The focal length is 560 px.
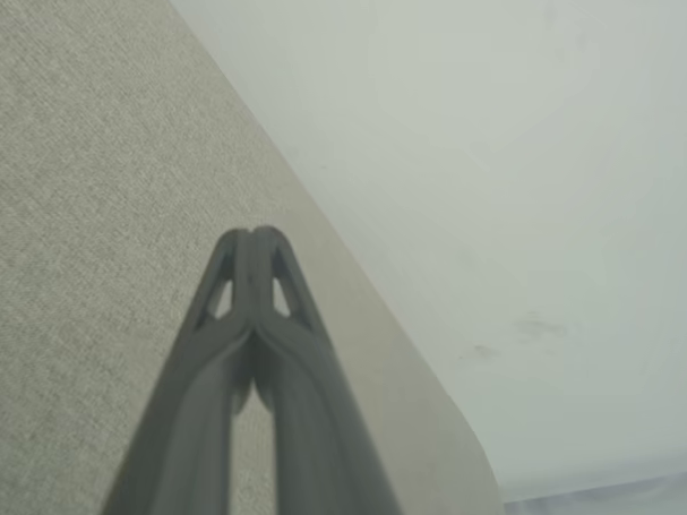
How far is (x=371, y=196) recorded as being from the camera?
29.59 inches

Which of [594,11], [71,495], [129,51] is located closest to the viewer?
[71,495]

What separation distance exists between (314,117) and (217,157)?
0.355m

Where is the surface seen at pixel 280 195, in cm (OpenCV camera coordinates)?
(-4.6, -4.6, 40.1)

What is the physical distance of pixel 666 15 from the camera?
1.971 ft

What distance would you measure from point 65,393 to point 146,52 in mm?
209

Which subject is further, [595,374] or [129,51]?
[595,374]

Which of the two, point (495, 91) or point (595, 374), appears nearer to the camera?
point (495, 91)

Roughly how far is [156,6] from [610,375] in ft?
2.980

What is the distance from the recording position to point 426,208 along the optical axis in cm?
76.5

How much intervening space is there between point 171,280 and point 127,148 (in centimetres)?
6.7

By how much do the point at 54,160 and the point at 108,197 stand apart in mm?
29

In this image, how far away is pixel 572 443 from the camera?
110.7 centimetres

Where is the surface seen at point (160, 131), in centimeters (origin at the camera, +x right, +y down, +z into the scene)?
(-9.9, -6.8, 28.8)

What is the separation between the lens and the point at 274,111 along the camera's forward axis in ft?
2.184

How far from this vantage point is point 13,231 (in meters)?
0.184

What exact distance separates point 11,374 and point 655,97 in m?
0.710

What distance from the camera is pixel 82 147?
0.228 metres

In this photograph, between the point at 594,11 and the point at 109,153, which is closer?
the point at 109,153

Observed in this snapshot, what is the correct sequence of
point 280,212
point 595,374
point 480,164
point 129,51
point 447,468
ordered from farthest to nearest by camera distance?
point 595,374
point 480,164
point 447,468
point 280,212
point 129,51

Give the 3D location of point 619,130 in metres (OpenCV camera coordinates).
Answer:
(0.325, -0.152, 0.690)

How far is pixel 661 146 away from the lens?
70.2 cm

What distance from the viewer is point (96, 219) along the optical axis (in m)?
0.222
